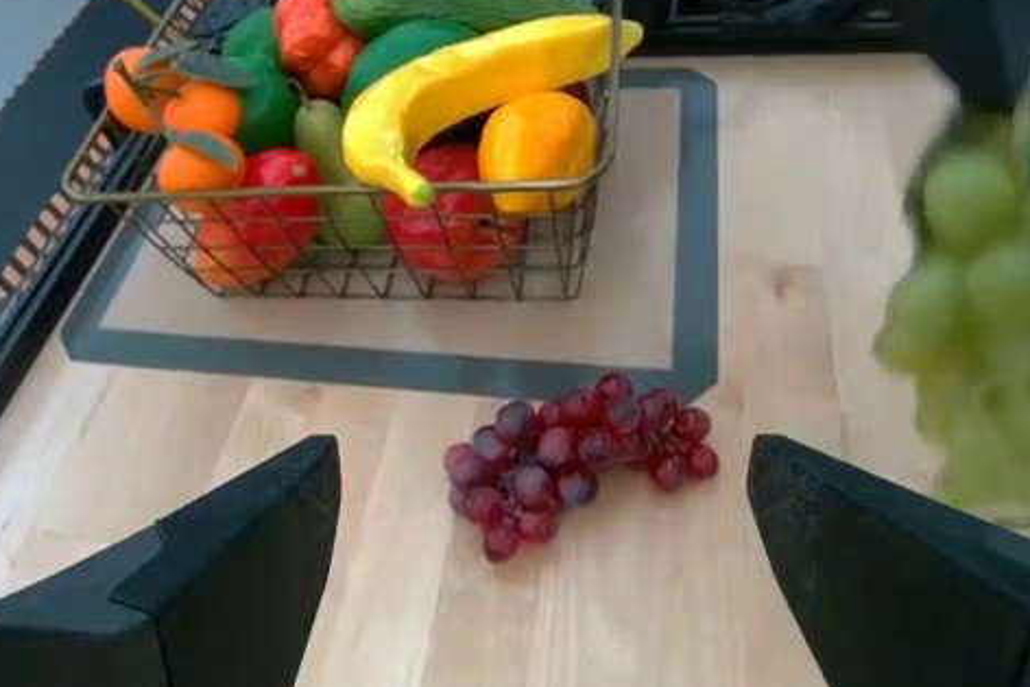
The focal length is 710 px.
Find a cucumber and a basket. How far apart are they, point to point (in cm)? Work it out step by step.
Cucumber: pixel (378, 3), depth: about 39.5 cm
Basket: pixel (489, 256), depth: about 40.2 cm
Difference in the image plane: about 15.5 cm
Depth difference = 40.2 - 39.5 = 0.7 cm
Total distance = sqrt(difference in the image plane^2 + depth difference^2) = sqrt(15.5^2 + 0.7^2) = 15.5 cm
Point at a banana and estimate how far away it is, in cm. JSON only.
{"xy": [548, 51], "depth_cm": 36.2}
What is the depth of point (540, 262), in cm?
44.0
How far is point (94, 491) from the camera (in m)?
0.40
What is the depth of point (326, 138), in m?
0.41
